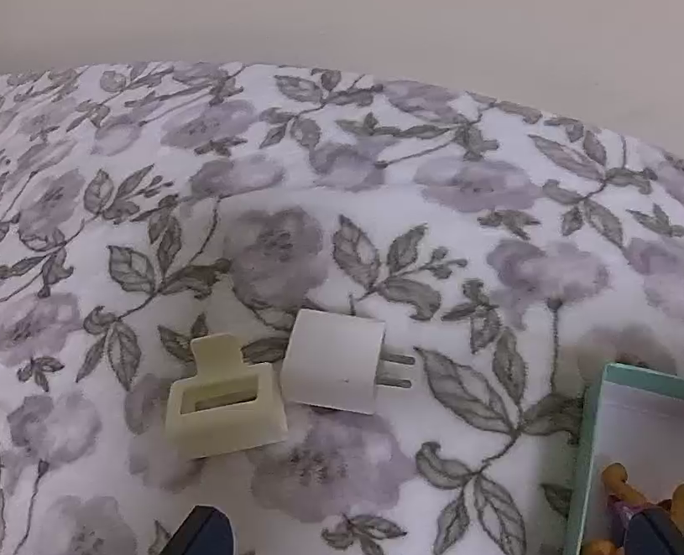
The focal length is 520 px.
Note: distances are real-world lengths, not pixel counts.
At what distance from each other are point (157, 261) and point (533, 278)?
0.221 metres

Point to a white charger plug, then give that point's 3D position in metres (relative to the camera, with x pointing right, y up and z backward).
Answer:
(336, 360), at (-0.003, -0.036, -0.224)

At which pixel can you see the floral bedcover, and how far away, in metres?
[7, 297], 0.307 metres

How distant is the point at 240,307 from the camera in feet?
0.908

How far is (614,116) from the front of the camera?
356 millimetres

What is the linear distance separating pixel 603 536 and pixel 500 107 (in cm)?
30.7

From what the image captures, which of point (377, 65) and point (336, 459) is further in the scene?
point (377, 65)

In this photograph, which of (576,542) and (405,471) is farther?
(405,471)

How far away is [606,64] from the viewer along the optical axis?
0.332 metres

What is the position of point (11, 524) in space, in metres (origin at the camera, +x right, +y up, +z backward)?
(-0.184, -0.118, -0.212)

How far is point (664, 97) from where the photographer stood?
0.327 metres

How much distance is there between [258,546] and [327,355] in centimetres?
9.0

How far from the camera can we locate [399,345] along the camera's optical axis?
0.829ft

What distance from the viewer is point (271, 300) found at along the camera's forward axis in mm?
277

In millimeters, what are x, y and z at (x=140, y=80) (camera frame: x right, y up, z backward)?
(-200, 198, -453)

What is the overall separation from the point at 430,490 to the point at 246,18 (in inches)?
16.26

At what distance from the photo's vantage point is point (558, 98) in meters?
0.368

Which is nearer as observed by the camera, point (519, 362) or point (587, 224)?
point (519, 362)

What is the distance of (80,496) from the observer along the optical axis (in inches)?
8.65
